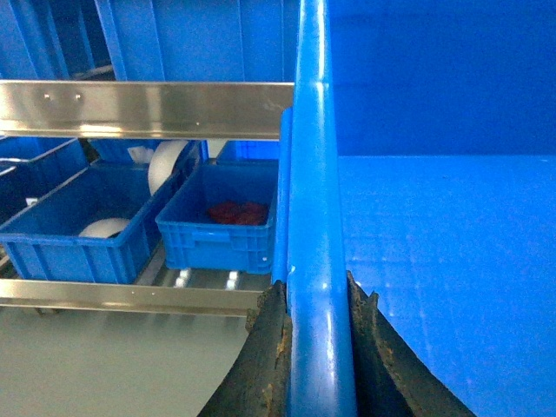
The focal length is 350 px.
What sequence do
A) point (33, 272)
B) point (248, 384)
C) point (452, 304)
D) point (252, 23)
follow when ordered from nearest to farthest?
point (248, 384) → point (452, 304) → point (252, 23) → point (33, 272)

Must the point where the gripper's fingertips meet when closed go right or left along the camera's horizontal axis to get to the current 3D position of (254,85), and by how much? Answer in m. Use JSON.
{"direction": "left", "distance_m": 0.054}

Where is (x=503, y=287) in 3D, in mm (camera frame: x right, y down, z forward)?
(157, 54, 251)

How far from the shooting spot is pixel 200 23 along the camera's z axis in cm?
52.8

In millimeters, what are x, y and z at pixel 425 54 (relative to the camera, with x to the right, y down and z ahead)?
(94, -108, 236)

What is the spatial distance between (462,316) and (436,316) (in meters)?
0.018

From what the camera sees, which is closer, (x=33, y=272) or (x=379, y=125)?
(x=379, y=125)

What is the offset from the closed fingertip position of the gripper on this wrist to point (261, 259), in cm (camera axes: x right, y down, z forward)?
(-7.2, 9.6, 81.5)

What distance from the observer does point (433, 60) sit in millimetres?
237

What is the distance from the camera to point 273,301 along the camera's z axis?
85 millimetres

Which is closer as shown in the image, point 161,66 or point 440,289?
point 440,289

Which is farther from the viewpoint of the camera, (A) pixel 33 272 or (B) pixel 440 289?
(A) pixel 33 272

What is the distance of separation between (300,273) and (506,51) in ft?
0.801

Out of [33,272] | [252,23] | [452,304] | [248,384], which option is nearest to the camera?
[248,384]

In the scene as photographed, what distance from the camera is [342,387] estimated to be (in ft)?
0.248

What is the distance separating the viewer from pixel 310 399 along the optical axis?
0.073 meters

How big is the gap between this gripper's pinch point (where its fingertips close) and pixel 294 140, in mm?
56

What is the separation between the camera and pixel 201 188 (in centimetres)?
106.6

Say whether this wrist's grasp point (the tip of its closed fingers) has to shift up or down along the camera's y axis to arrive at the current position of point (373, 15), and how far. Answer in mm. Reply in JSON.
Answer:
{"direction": "up", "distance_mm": 151}

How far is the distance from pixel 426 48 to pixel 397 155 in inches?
3.99

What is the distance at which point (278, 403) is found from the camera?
0.211 feet

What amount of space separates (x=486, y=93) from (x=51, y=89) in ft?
1.978

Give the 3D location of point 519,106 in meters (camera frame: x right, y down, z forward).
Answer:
(0.183, -0.084, 0.273)

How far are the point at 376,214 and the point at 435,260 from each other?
5.8cm

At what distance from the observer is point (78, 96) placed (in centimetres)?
55.6

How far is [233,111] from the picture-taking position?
1.783ft

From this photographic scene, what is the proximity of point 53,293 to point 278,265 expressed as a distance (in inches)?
41.55
